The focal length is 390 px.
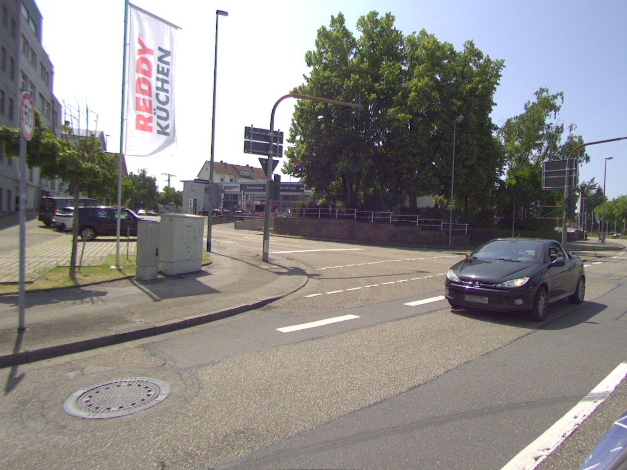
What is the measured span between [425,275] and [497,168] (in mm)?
27526

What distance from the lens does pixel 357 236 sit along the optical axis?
33.5 meters

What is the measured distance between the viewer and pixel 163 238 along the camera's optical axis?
1030cm

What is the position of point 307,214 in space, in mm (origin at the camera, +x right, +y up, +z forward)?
(-645, 2064, 39967)

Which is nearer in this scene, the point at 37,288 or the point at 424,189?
the point at 37,288

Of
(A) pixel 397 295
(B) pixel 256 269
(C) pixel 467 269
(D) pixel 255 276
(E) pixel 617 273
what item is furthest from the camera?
(E) pixel 617 273

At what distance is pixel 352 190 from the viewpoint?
39.6m

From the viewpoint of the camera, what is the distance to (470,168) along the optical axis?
33589 millimetres

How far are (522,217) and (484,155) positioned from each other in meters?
6.78

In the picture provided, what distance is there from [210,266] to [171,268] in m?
1.82

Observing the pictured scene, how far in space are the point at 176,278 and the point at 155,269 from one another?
1.42 meters

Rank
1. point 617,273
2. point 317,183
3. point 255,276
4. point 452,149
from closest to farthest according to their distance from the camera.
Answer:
1. point 255,276
2. point 617,273
3. point 452,149
4. point 317,183

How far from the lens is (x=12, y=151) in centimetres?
802

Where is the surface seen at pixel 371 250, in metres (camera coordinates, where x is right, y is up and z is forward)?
(3.39, -0.87, 22.75)

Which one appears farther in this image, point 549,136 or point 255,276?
point 549,136

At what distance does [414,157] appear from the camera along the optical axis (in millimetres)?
32626

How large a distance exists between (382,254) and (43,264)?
14.3m

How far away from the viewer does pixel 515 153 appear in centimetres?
3969

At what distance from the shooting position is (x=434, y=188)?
33.0m

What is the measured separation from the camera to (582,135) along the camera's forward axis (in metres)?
39.0

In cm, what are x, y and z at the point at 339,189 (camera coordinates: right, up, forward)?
(296, 499, 4390)

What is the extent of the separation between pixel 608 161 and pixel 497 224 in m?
24.2

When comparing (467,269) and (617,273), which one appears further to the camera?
(617,273)
